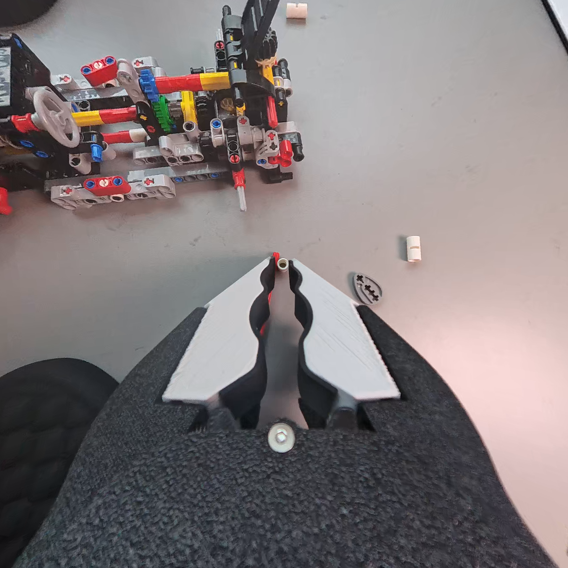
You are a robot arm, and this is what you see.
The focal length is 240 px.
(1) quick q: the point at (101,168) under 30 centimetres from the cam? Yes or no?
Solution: Yes
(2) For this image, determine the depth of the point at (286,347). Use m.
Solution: The depth is 0.151 metres.
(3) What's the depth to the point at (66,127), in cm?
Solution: 12.3 centimetres from the camera.
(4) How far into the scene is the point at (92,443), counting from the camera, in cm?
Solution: Approximately 5.4 centimetres.
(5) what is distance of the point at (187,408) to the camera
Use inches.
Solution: Somewhere near 2.4 inches.
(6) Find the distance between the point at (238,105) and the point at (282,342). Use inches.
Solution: Looks like 5.2 inches.
